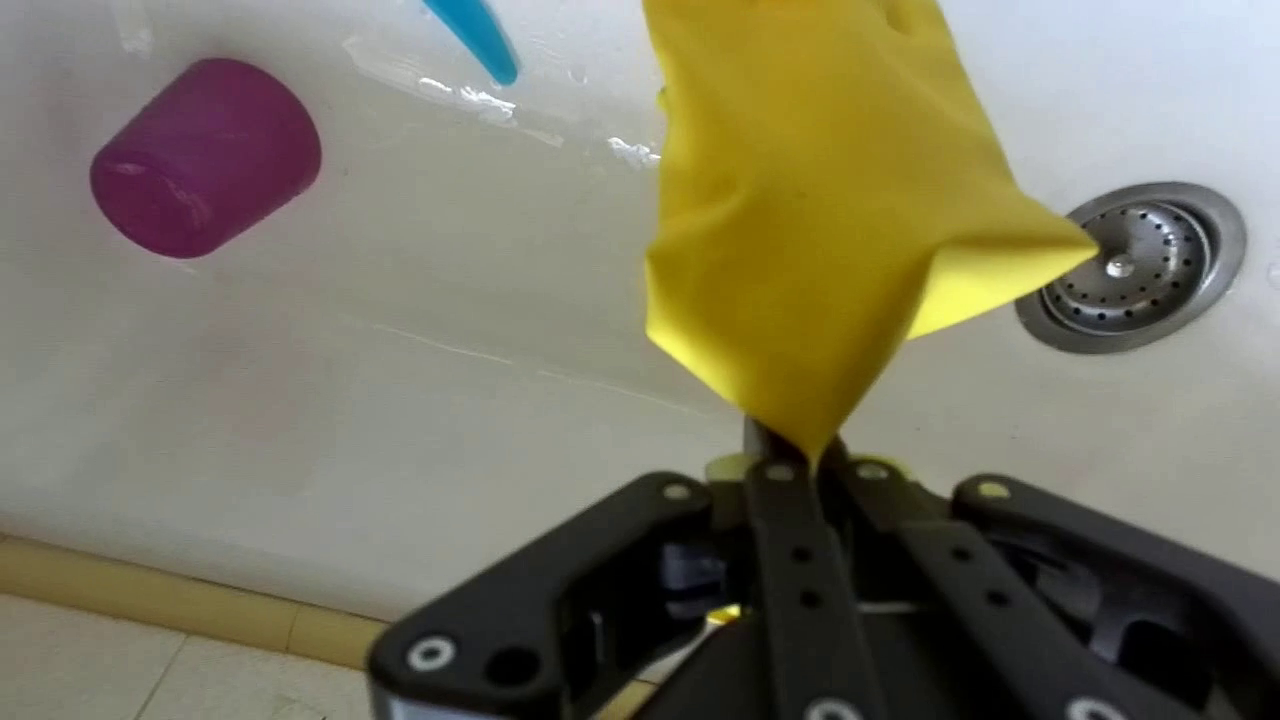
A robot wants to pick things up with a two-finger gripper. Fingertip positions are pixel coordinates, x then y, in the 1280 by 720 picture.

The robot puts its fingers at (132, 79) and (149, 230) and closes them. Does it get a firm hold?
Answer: Yes

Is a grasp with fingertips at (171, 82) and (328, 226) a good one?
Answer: No

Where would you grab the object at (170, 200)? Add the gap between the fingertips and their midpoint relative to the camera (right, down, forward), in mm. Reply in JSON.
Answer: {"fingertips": [[114, 94], [267, 241]], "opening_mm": 84, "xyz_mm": [-208, -88, 340]}

